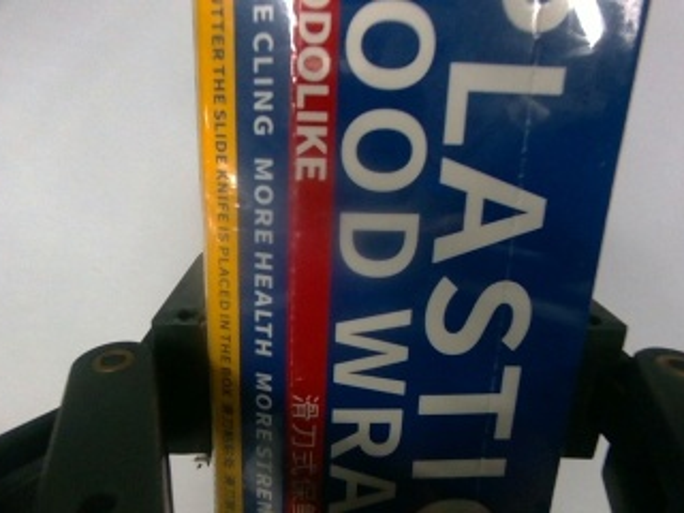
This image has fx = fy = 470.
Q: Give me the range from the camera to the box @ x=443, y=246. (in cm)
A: 5.3
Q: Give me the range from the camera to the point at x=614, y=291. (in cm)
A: 22.3
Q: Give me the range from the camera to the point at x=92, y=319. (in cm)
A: 21.1
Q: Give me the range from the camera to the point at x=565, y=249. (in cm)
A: 5.5
